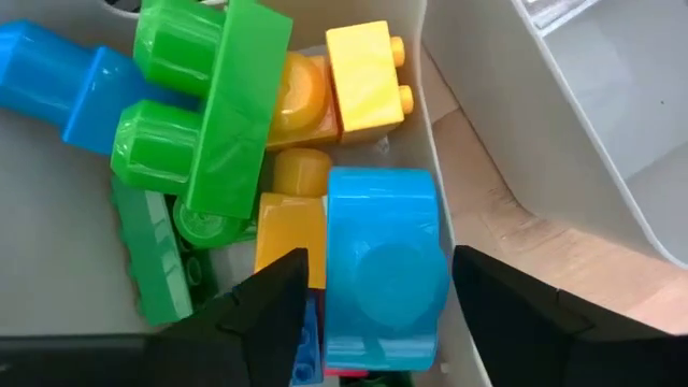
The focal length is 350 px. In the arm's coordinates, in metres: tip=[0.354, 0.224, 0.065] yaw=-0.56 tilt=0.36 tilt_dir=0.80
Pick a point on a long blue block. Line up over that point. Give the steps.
Long blue block: at (54, 80)
Where the gripper would land: (379, 258)
Error right in the image ≈ -0.095 m
Error up in the image ≈ 0.054 m
Image right, in the arm's axes = (cos(yaw), sin(yaw)) = (cos(-0.56), sin(-0.56)) = (0.847, -0.531)
Image up, in the arm's axes = (-sin(yaw), cos(yaw)) = (0.531, 0.847)
Move = error right · image right + error up · image up = -0.095 · (0.847, -0.531) + 0.054 · (0.531, 0.847) = (-0.052, 0.096) m
Target = tip + move = (0.354, 0.224) + (-0.052, 0.096) = (0.302, 0.320) m
Distance to move = √((-0.052)² + 0.096²) = 0.109 m
Lined up before the move (within 0.02 m)? 0.109 ≥ 0.02, so no
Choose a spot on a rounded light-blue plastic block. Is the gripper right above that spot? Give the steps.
Rounded light-blue plastic block: at (383, 242)
Where the gripper would land: (379, 258)
Error right in the image ≈ 0.000 m
Error up in the image ≈ 0.006 m
Image right, in the arm's axes = (cos(yaw), sin(yaw)) = (cos(-0.56), sin(-0.56)) = (0.847, -0.531)
Image up, in the arm's axes = (-sin(yaw), cos(yaw)) = (0.531, 0.847)
Move = error right · image right + error up · image up = 0.000 · (0.847, -0.531) + 0.006 · (0.531, 0.847) = (0.003, 0.005) m
Target = tip + move = (0.354, 0.224) + (0.003, 0.005) = (0.357, 0.229) m
Distance to move = √(0.003² + 0.005²) = 0.006 m
Lined up (within 0.02 m)? 0.006 < 0.02, so yes
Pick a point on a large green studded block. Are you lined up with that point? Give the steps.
Large green studded block: at (215, 108)
Where the gripper would land: (379, 258)
Error right in the image ≈ -0.047 m
Error up in the image ≈ 0.043 m
Image right, in the arm's axes = (cos(yaw), sin(yaw)) = (cos(-0.56), sin(-0.56)) = (0.847, -0.531)
Image up, in the arm's axes = (-sin(yaw), cos(yaw)) = (0.531, 0.847)
Move = error right · image right + error up · image up = -0.047 · (0.847, -0.531) + 0.043 · (0.531, 0.847) = (-0.017, 0.061) m
Target = tip + move = (0.354, 0.224) + (-0.017, 0.061) = (0.337, 0.285) m
Distance to move = √((-0.017)² + 0.061²) = 0.063 m
Lined up (within 0.02 m)? 0.063 ≥ 0.02, so no
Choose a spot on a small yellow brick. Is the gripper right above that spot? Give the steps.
Small yellow brick: at (363, 74)
Where the gripper would land: (379, 258)
Error right in the image ≈ -0.005 m
Error up in the image ≈ 0.056 m
Image right, in the arm's axes = (cos(yaw), sin(yaw)) = (cos(-0.56), sin(-0.56)) = (0.847, -0.531)
Image up, in the arm's axes = (-sin(yaw), cos(yaw)) = (0.531, 0.847)
Move = error right · image right + error up · image up = -0.005 · (0.847, -0.531) + 0.056 · (0.531, 0.847) = (0.026, 0.050) m
Target = tip + move = (0.354, 0.224) + (0.026, 0.050) = (0.380, 0.274) m
Distance to move = √(0.026² + 0.050²) = 0.056 m
Lined up (within 0.02 m)? 0.056 ≥ 0.02, so no
